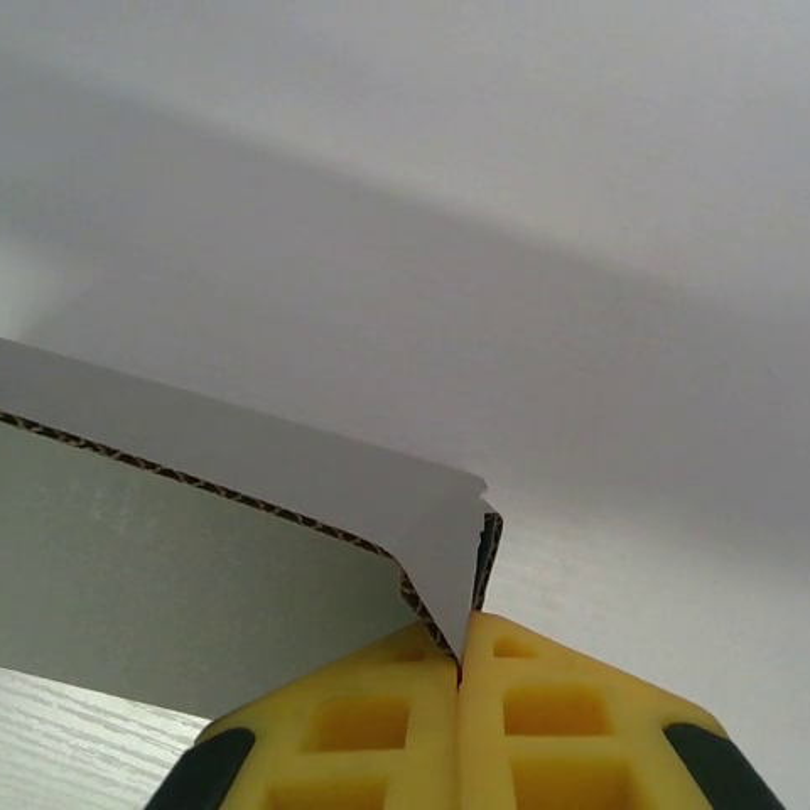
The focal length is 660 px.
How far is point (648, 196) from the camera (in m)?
0.228
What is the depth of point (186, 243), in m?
0.214
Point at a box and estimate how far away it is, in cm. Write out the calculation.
Position in the image: (124, 535)
Opposite edges: (128, 696), (209, 398)
Size in the image = √((209 - 128)² + (696 - 398)²) = 309 px
True size ≈ 9.3 cm
Distance from the camera = focal length × true size / size in the image = 660 × 9.3 / 309 = 19.9 cm
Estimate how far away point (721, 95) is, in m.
0.234
